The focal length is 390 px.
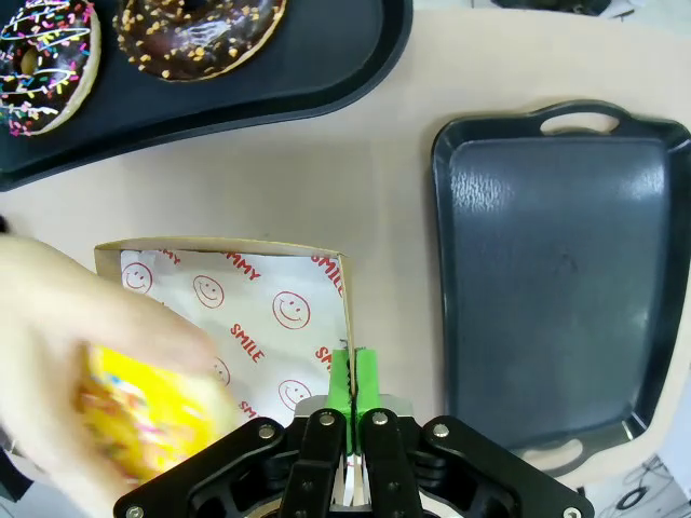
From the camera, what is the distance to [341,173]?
32.3cm

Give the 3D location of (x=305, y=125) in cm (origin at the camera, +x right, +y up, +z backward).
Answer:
(-3.5, 11.9, -31.2)

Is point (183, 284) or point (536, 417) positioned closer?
point (183, 284)

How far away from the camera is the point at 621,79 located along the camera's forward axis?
10.98 inches

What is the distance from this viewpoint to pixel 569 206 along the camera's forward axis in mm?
318

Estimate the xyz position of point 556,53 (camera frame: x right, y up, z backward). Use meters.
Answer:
(0.188, 0.193, -0.279)

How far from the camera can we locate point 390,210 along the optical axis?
33.2cm

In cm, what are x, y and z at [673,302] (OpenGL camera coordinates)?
(36.5, -3.9, -32.8)

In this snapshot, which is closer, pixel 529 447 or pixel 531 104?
pixel 531 104

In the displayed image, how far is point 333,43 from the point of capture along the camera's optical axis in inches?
11.30

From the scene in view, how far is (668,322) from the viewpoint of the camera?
0.336 metres

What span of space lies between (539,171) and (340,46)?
20.1cm

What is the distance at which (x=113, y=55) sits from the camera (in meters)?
0.289

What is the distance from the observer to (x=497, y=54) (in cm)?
28.4

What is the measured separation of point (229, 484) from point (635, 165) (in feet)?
1.346

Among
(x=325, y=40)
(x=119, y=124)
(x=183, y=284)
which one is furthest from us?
(x=119, y=124)

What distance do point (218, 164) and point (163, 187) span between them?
2.37 inches

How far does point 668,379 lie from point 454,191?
1.331ft

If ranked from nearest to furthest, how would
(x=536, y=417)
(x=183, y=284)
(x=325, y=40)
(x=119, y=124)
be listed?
(x=183, y=284) < (x=325, y=40) < (x=119, y=124) < (x=536, y=417)

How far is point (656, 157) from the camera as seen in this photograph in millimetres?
296

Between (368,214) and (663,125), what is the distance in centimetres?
30.8

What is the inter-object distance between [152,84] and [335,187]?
0.196 meters
